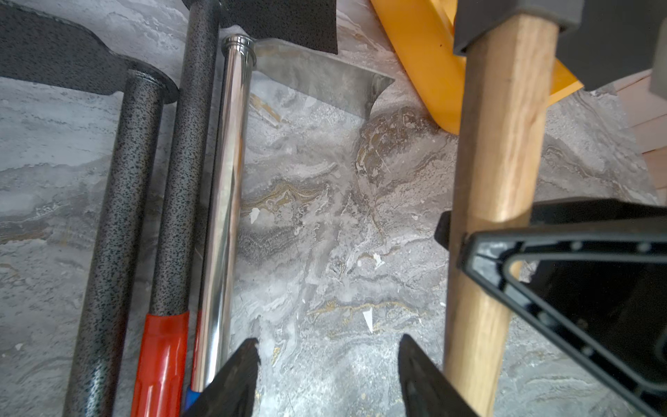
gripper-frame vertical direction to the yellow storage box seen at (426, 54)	Up
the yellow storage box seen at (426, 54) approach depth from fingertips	19.5 cm
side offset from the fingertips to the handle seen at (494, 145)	Right by 5.9 cm
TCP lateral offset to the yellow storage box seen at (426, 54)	Right by 9.2 cm
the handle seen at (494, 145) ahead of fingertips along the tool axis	2.2 cm
